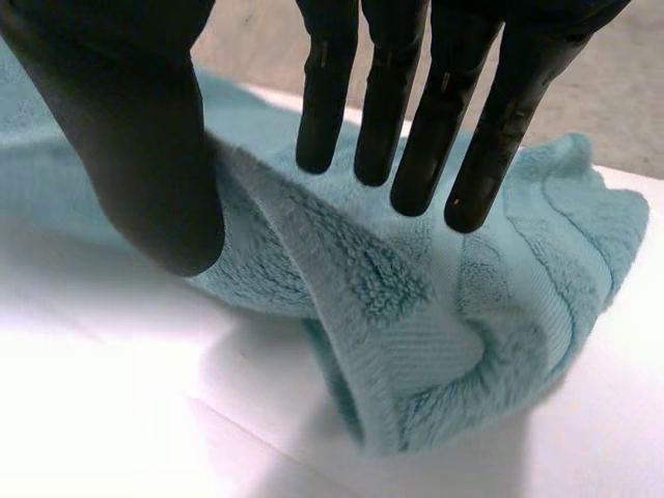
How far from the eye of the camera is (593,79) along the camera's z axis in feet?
1.59

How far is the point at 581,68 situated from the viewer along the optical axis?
19.14 inches

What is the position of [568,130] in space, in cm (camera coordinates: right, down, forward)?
(30.5, -14.7, 51.6)

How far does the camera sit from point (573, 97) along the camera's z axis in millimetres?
500

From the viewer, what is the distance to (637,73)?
0.46m

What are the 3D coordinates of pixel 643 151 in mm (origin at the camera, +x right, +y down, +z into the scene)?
(380, -113, 488)

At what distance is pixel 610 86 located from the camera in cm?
48.0

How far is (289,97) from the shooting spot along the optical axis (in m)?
0.67

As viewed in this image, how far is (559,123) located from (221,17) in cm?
55.9

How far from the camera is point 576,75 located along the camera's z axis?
49.0cm

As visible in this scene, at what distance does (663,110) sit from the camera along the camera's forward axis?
465 mm

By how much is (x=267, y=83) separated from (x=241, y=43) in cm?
8.1

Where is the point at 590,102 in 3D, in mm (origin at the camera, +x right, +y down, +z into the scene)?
(320, -175, 494)

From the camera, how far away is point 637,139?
1.595 feet
